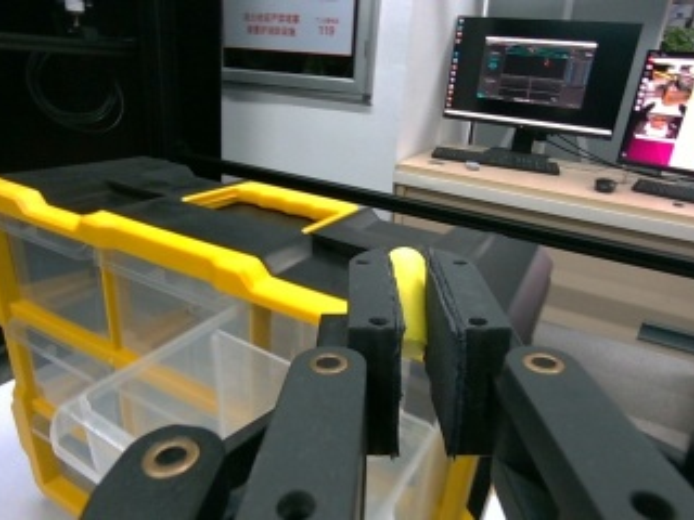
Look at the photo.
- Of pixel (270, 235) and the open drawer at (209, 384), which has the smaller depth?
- It looks like the open drawer at (209, 384) is nearer.
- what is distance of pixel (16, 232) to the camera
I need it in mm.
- Estimated at 330mm.
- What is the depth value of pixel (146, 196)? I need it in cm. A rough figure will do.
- 35cm, roughly.
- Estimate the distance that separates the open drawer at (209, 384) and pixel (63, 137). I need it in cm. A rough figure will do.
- Looks like 141cm.
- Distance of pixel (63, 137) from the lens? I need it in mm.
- Close to 1365mm.
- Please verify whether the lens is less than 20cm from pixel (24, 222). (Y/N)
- N.
